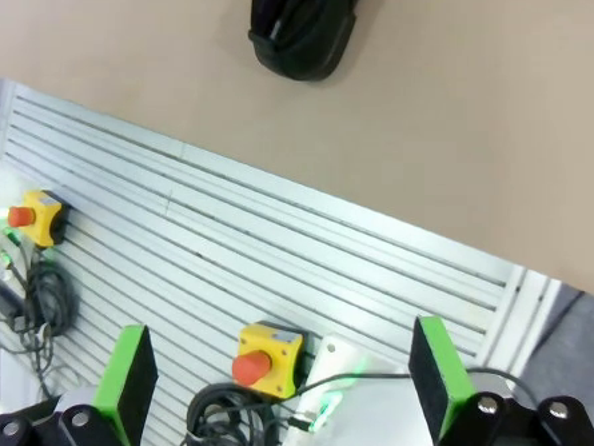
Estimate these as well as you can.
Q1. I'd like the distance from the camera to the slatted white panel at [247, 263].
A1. 65.6 cm

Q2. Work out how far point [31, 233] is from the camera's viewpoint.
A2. 76.8 cm

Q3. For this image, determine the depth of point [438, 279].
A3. 55.1 cm

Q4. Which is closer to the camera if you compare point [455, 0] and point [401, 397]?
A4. point [455, 0]

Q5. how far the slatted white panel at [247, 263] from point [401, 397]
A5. 26.8 cm

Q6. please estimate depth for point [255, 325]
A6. 62.4 cm

